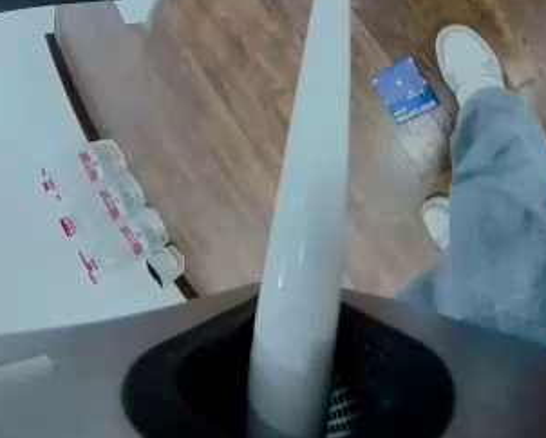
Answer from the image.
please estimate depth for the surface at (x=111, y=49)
around 114.9 centimeters
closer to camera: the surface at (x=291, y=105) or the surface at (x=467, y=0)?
the surface at (x=467, y=0)
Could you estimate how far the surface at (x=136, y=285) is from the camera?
around 175.5 centimeters
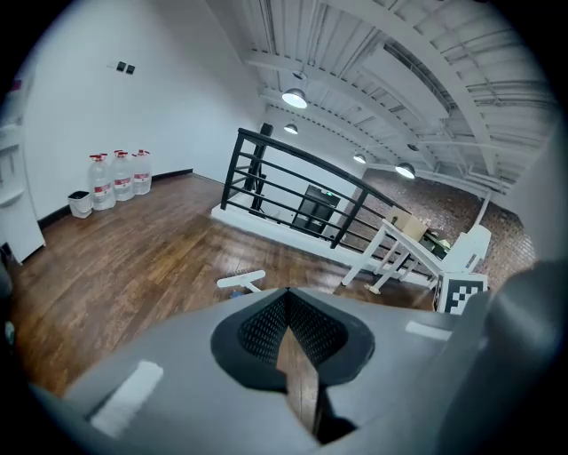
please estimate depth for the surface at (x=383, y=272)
around 174.7 centimeters
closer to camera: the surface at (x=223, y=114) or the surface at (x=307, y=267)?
the surface at (x=307, y=267)
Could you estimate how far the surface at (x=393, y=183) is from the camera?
around 429.0 centimeters
